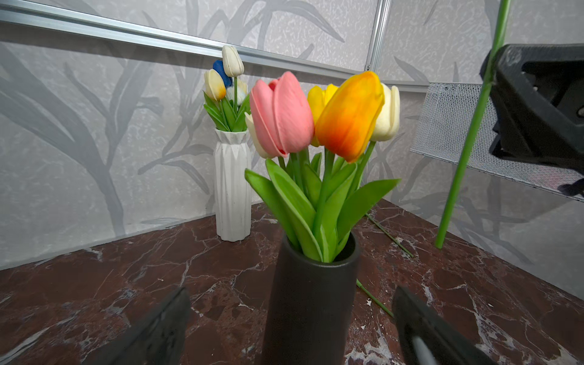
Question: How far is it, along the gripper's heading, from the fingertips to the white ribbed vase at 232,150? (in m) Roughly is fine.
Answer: About 0.33 m.

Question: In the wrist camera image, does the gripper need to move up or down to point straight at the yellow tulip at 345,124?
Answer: Up.

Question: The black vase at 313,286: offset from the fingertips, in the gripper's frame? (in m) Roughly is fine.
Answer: Right: 0.02 m, down: 0.05 m, forward: 0.05 m.

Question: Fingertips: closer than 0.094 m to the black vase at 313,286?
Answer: Yes.

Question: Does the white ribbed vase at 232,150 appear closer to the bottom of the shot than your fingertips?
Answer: No.

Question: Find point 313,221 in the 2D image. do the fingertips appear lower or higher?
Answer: Lower.

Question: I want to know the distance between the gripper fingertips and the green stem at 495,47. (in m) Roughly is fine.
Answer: About 0.19 m.

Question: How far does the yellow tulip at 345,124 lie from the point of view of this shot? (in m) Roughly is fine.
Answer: About 0.11 m.

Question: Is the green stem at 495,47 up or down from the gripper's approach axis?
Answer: Up.

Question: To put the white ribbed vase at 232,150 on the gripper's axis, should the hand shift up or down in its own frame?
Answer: Down.

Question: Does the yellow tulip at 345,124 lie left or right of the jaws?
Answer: Right.

